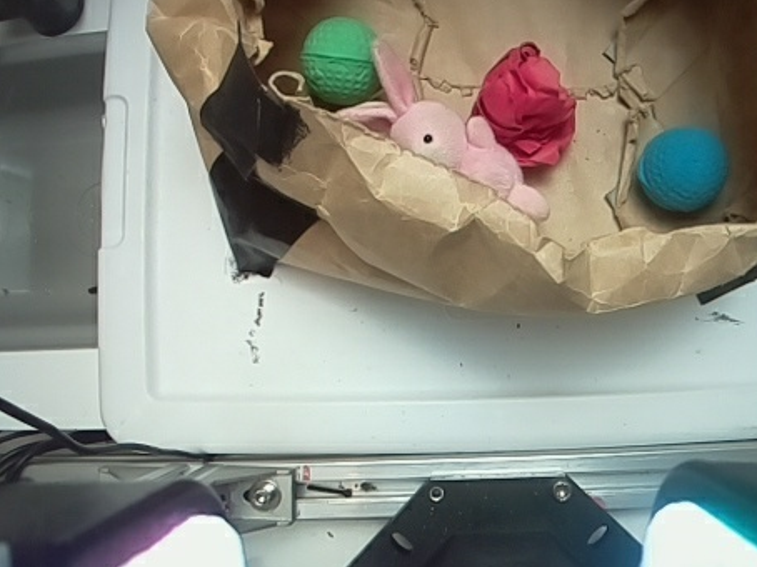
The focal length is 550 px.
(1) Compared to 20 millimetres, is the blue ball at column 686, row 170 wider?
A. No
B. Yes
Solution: B
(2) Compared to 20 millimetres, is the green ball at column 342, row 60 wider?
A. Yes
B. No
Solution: A
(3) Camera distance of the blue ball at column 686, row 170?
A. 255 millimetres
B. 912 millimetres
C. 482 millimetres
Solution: A
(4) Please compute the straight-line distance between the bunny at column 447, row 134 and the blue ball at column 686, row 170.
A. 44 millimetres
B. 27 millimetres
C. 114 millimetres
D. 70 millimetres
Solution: C
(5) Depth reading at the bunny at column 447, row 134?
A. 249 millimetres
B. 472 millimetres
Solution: A
